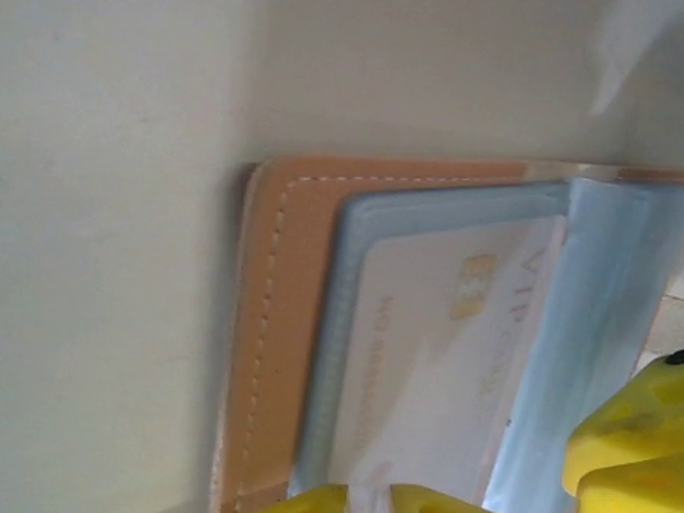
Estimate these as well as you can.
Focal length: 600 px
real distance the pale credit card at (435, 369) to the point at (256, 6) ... 6.9 centimeters
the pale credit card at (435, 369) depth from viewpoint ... 10.9 centimeters
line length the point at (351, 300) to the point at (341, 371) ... 1.2 centimeters
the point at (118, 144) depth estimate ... 6.3 centimeters
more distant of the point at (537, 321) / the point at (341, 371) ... the point at (537, 321)
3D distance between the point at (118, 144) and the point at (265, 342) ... 3.1 centimeters
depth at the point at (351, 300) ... 8.4 centimeters
